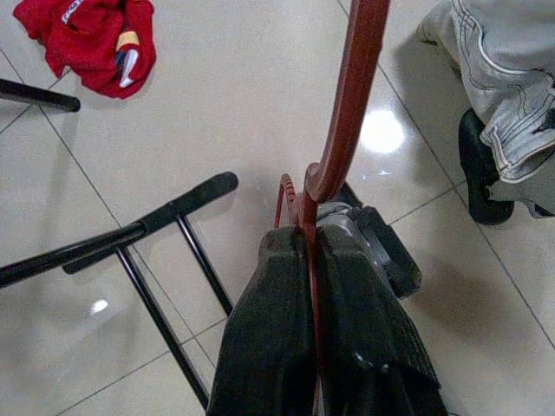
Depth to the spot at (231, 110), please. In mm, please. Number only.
616
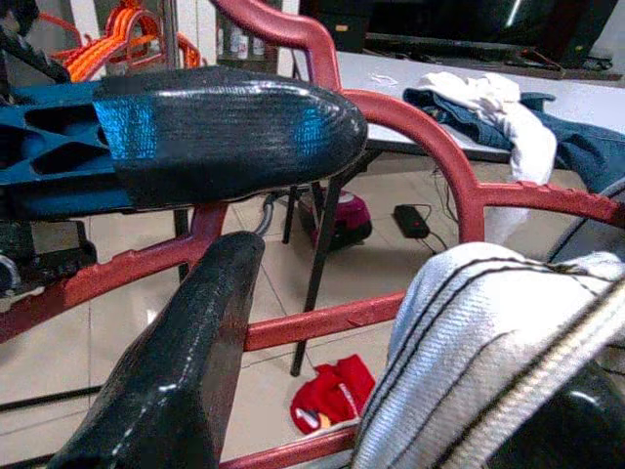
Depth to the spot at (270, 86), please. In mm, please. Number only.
97
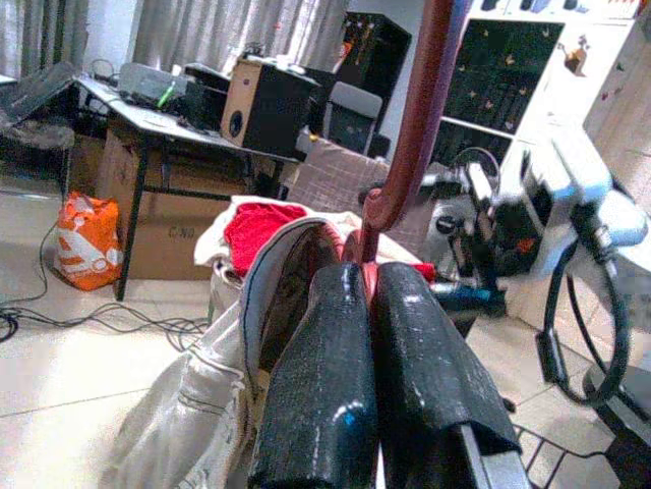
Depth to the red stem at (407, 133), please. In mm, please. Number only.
75
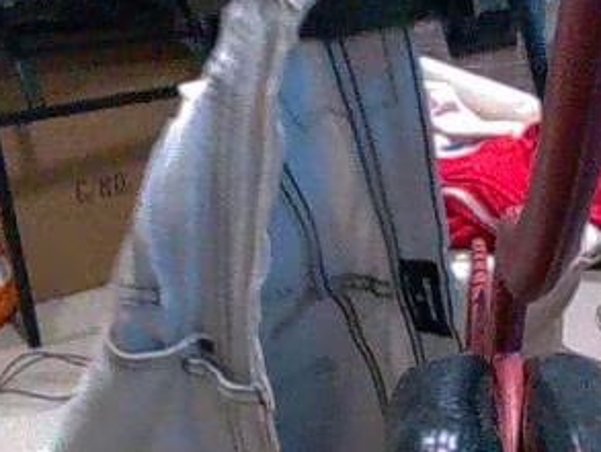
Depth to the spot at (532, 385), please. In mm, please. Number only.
82
